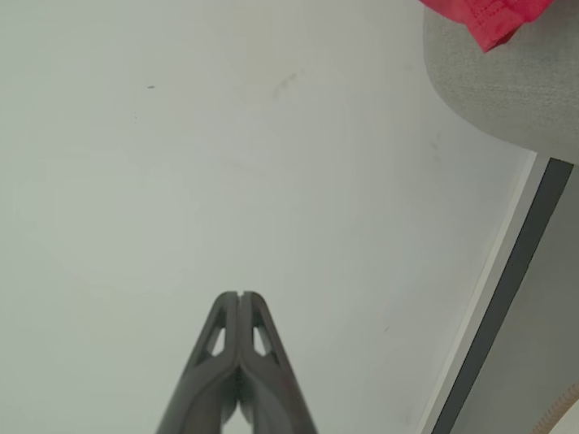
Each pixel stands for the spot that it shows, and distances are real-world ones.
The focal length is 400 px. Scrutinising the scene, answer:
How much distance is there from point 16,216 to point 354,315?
0.536m

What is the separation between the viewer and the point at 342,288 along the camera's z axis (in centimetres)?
63.1

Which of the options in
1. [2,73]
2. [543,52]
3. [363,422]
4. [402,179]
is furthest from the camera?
[363,422]

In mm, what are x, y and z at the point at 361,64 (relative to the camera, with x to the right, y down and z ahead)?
(87, -190, 540)

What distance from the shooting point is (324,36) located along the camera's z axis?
52.3 cm

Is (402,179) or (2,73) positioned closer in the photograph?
(2,73)

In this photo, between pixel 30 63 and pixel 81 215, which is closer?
pixel 30 63

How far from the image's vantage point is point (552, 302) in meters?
0.611

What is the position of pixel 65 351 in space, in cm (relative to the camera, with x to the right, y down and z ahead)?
(-37.3, 22.0, 59.0)

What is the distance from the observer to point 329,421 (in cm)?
71.3

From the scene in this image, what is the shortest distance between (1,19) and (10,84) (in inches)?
2.79

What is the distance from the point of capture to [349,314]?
64.8 cm

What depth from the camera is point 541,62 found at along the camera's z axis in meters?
0.252

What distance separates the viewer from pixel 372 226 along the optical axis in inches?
23.93

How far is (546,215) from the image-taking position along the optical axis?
0.637 meters

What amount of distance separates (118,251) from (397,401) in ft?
1.870

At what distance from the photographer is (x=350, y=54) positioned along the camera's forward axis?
534mm

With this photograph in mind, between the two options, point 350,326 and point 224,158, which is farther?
point 350,326

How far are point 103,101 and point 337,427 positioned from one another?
67.9 centimetres

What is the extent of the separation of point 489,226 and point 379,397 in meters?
0.353

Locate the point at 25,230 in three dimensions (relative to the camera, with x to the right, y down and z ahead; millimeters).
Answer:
(-379, 16, 526)

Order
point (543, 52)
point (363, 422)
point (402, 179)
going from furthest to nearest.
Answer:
point (363, 422) > point (402, 179) > point (543, 52)

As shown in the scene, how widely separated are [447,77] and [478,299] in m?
0.434
